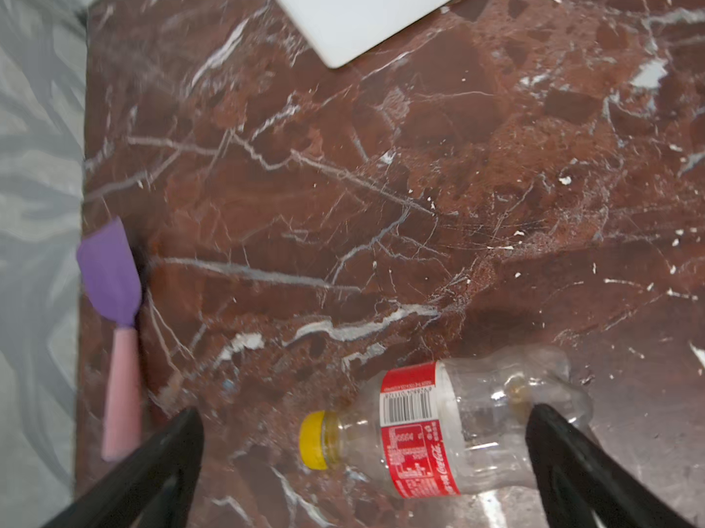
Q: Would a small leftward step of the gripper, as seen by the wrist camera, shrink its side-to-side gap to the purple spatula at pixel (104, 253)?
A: yes
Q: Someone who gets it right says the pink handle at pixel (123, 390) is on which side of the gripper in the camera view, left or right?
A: left
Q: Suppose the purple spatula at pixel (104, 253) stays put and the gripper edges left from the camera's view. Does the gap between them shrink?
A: yes
